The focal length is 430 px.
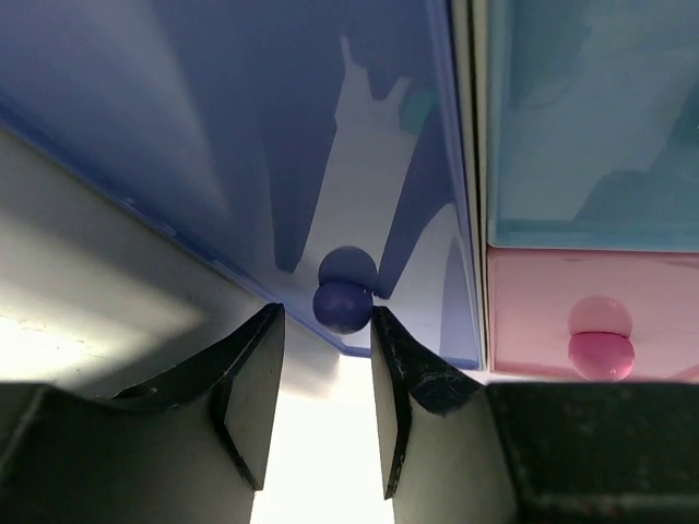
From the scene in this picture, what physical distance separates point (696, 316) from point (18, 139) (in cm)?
16.8

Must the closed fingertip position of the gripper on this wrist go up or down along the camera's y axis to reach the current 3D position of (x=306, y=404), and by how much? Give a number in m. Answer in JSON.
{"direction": "down", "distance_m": 0.050}

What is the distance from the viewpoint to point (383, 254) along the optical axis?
0.11 metres

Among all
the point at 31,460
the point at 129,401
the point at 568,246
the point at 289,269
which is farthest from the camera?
the point at 289,269

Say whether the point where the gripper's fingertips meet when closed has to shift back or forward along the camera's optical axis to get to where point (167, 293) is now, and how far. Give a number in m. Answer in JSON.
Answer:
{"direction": "back", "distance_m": 0.031}

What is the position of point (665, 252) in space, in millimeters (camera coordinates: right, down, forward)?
(66, -3, 87)

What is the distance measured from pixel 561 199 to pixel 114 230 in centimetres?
9.6

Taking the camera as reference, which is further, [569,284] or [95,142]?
[569,284]

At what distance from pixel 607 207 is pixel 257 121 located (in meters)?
0.06

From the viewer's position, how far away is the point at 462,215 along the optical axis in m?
0.09

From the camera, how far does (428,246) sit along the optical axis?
104 mm

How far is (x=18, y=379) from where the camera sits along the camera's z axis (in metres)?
0.08

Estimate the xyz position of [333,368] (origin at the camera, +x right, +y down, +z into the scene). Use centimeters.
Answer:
(-0.4, 5.8, 24.3)

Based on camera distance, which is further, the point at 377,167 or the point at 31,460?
the point at 377,167

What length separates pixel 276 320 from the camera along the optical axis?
132mm

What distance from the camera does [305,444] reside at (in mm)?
209

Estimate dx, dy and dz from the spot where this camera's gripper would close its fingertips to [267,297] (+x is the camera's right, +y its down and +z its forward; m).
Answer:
(-0.023, -0.005, 0.014)

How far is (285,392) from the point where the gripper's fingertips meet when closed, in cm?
5.7

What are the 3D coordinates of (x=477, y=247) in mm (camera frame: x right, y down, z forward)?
(32, -4, 100)

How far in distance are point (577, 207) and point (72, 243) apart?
102mm

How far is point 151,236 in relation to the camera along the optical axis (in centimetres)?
11.1

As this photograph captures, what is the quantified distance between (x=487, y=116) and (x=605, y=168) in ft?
0.07

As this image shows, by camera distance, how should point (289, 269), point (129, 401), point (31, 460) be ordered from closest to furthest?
1. point (31, 460)
2. point (129, 401)
3. point (289, 269)

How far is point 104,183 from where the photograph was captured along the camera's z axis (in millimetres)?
96

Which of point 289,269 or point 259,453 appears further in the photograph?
point 289,269

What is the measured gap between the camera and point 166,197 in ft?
0.34

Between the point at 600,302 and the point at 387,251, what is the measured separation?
6.1 cm
